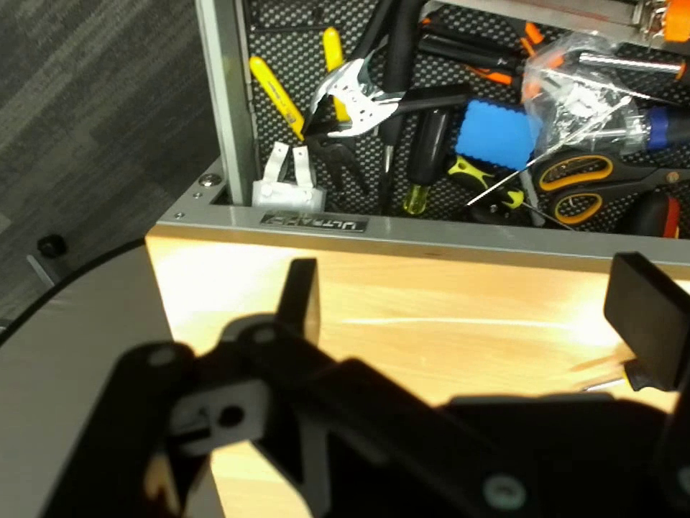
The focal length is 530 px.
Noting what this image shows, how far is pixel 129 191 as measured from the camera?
5.667 feet

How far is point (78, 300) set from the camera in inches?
51.71

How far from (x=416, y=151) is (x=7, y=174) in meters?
1.717

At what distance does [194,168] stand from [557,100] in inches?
52.91

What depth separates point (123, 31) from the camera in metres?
1.433

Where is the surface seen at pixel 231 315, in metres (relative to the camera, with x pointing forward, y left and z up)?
(0.522, 0.109, -0.055)

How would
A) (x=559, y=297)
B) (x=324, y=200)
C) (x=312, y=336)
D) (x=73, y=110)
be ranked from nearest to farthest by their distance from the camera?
1. (x=312, y=336)
2. (x=559, y=297)
3. (x=324, y=200)
4. (x=73, y=110)

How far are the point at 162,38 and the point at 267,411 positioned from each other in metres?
1.511

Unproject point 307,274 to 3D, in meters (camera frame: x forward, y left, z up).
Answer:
(0.146, 0.010, -0.004)

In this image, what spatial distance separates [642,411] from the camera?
0.086 metres

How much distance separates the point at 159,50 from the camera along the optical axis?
4.736 feet

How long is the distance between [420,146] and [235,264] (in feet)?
0.669

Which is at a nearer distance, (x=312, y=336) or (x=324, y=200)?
(x=312, y=336)

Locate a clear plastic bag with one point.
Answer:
[578,101]

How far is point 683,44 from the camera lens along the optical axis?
45.4cm

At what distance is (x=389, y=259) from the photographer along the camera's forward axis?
46.2cm

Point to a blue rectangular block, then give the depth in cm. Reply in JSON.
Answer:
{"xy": [497, 135], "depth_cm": 47.3}

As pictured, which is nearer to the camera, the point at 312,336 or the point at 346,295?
the point at 312,336

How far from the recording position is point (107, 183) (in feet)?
5.657
